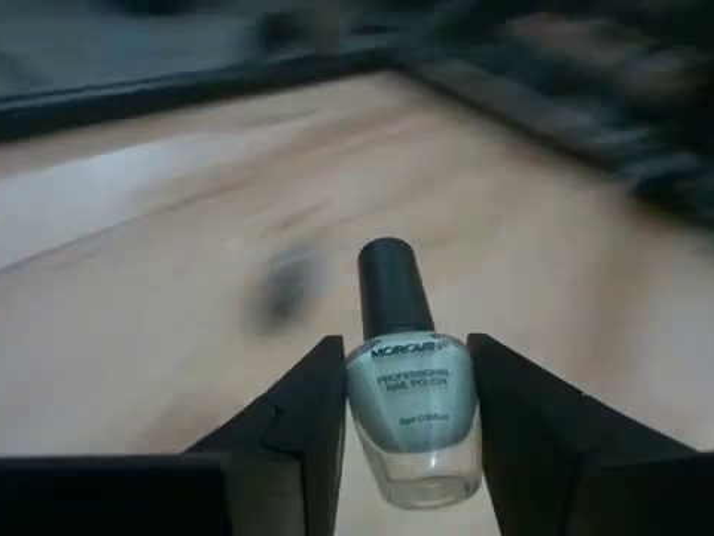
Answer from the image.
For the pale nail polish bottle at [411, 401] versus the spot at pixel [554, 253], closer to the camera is the pale nail polish bottle at [411, 401].
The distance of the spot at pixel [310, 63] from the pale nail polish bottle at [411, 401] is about 19.6 inches.
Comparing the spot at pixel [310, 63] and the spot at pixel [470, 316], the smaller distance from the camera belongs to the spot at pixel [470, 316].
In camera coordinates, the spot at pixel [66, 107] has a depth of 12.1 inches.
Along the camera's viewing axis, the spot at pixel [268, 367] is 8.4 inches out.
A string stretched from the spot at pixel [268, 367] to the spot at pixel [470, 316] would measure 5.1 inches.
